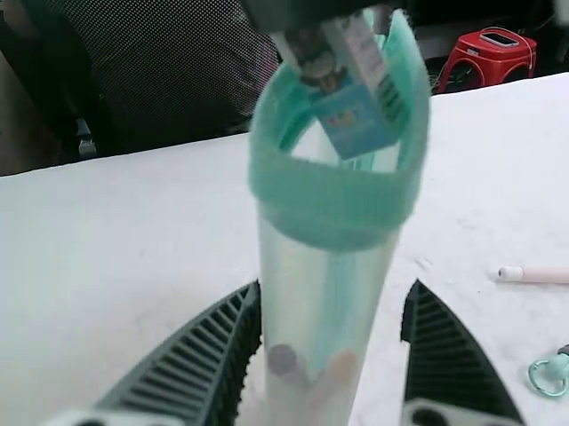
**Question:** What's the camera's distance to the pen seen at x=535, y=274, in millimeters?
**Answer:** 305 mm

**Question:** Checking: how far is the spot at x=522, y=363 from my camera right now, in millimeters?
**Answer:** 257 mm

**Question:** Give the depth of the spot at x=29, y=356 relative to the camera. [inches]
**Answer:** 11.0 in

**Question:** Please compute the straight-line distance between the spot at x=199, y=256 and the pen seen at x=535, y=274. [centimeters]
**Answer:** 26.6 cm

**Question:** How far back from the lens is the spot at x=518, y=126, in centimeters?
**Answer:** 49.1 cm

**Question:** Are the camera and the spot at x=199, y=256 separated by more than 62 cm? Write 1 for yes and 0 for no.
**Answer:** 0

